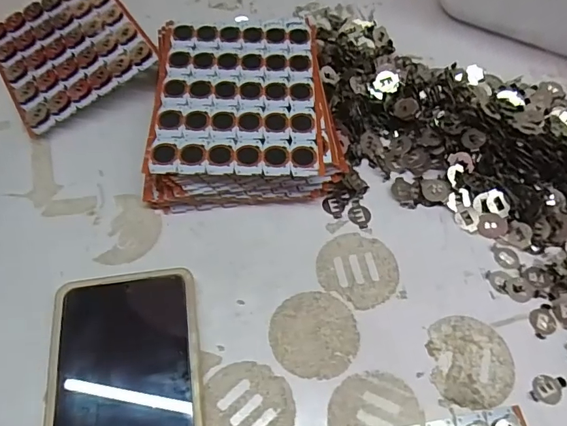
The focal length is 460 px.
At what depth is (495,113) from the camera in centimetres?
35.8

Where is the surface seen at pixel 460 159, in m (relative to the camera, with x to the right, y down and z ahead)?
(0.131, -0.040, 0.338)

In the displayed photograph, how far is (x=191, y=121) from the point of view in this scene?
0.316 metres

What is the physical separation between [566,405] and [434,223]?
0.134m

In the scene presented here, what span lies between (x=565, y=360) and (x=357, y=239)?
146 mm

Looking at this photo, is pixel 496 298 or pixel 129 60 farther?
pixel 129 60

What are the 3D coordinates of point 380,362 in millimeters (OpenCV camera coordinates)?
(58, 90, 275)

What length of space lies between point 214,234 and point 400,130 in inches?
6.70

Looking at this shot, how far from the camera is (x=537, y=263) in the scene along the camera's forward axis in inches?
12.30

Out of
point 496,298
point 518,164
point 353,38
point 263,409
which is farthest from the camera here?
point 353,38

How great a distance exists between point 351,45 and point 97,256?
0.891 feet

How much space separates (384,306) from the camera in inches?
11.59

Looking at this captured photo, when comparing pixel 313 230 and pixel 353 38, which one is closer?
pixel 313 230

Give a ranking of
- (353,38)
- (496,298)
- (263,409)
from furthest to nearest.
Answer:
(353,38)
(496,298)
(263,409)

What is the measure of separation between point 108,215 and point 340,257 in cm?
16.4

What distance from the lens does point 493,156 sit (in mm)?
337

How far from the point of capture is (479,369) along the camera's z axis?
27.6 cm

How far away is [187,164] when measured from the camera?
0.970 feet

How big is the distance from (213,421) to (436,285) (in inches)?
6.46

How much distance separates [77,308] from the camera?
272 millimetres

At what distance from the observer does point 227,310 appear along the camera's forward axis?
0.944ft

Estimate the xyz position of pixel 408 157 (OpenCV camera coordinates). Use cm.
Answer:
(9.7, -4.3, 35.4)
